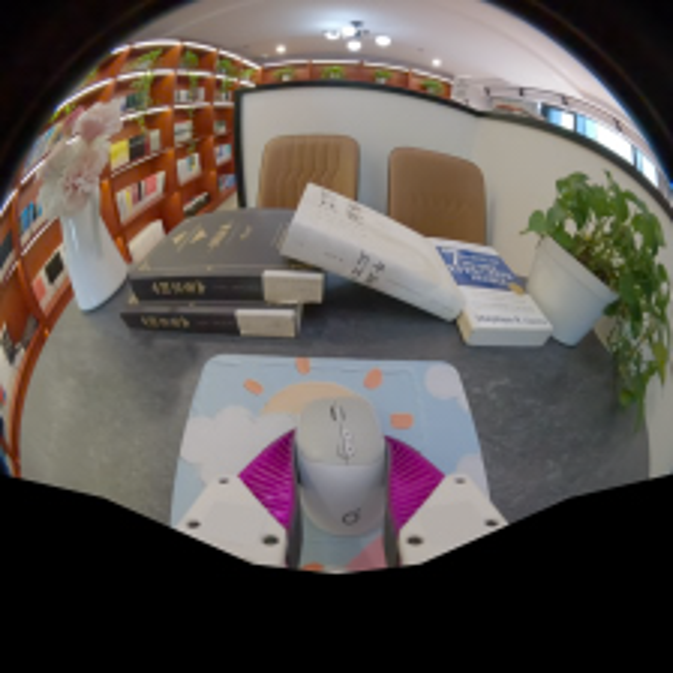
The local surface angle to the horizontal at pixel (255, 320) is 80°.
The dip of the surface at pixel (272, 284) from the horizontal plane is 85°.
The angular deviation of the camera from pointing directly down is 44°.
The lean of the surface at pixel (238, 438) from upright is 89°.
